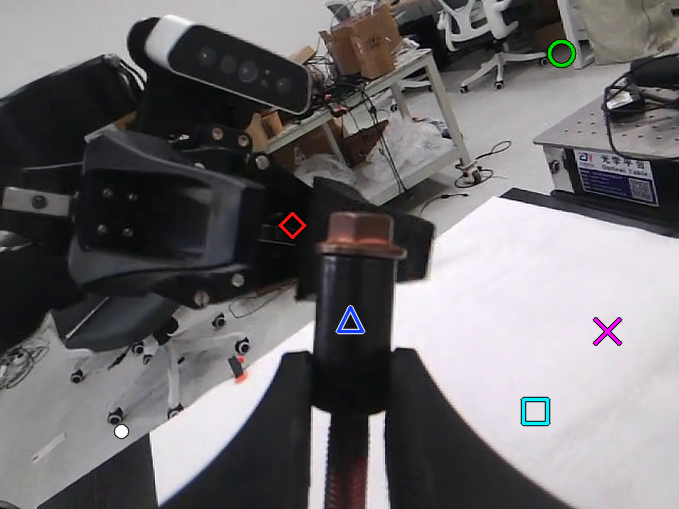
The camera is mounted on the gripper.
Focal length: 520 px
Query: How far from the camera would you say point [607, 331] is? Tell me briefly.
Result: Measured from the camera, point [607, 331] is 19.4 in away.
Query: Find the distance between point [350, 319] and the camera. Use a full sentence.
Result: Seen from the camera, point [350, 319] lies at a depth of 4.4 in.
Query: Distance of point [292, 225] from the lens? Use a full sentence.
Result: The distance from the camera to point [292, 225] comes out to 7.7 in.
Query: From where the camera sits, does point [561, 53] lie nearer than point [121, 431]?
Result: Nope
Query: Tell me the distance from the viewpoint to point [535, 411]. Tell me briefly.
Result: By my estimate, point [535, 411] is 17.8 in from the camera.
